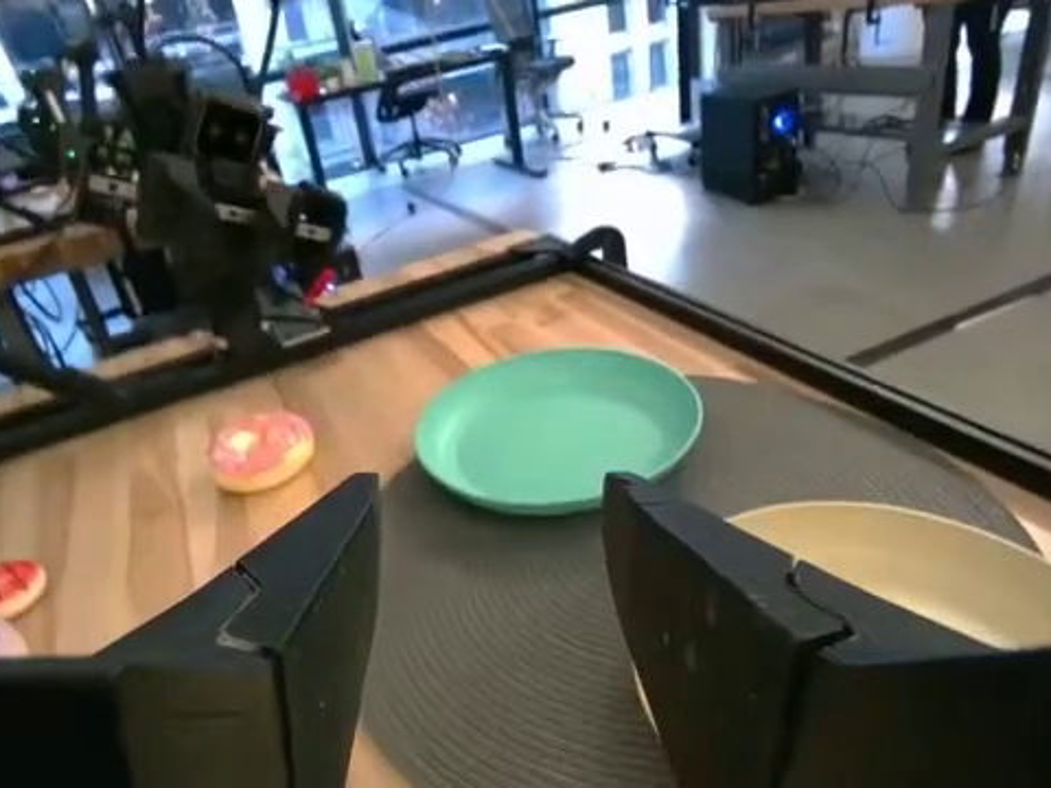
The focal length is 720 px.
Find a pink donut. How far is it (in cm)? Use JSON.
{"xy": [261, 452], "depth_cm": 54.2}
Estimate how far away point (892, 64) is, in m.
2.90
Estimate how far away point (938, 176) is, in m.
3.06
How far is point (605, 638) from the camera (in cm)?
35.8
